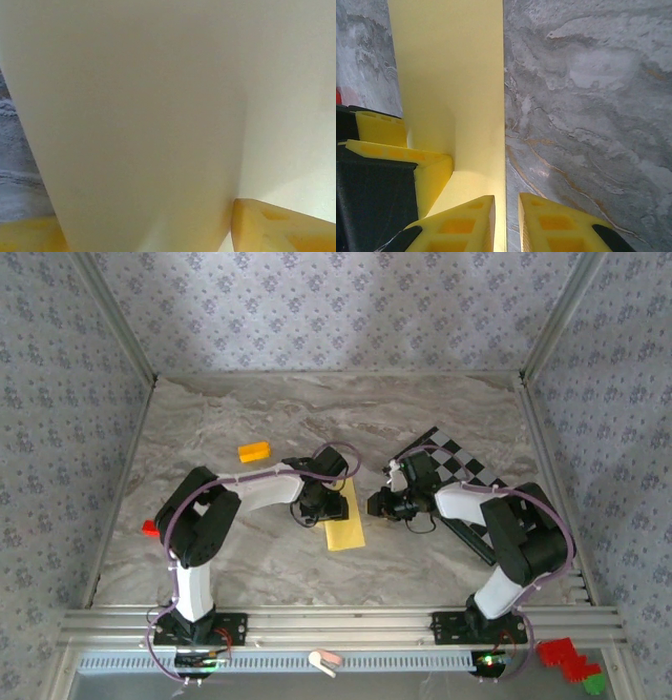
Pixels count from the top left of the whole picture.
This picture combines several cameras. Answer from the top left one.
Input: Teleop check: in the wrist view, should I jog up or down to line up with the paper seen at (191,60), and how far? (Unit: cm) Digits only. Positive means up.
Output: 5
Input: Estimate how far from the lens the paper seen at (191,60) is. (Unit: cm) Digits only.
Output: 8
